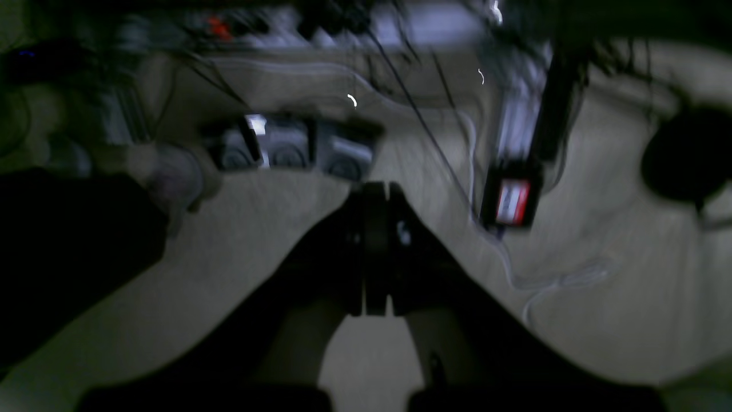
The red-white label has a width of 5.1 cm.
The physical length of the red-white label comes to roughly 9.2 cm.
